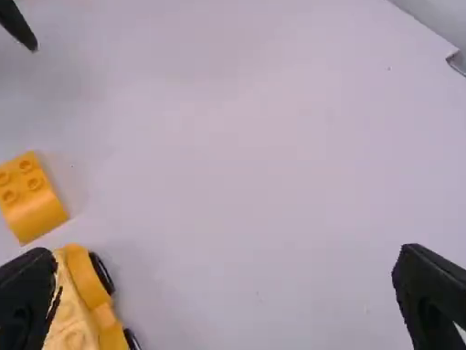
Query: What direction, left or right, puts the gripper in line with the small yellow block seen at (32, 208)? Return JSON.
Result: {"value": "left"}
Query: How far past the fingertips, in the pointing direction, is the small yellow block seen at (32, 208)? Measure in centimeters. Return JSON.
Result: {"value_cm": 11.0}
